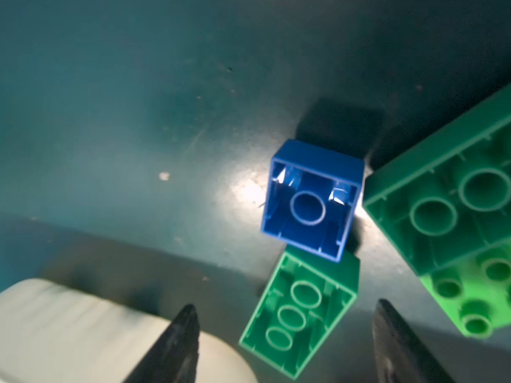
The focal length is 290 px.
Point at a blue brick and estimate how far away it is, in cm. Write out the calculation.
Location: (311, 203)
Edges: (295, 246), (324, 149)
Span in pixels = sqrt((324 - 295)^2 + (246 - 149)^2) = 101 px
Physical span ≈ 3.4 cm
Distance = focal length * physical span / span in pixels = 290 * 3.4 / 101 = 9.8 cm
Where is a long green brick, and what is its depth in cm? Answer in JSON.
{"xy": [300, 313], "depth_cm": 12.1}
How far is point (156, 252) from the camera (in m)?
0.17
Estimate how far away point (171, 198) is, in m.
0.15
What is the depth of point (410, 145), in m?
0.10
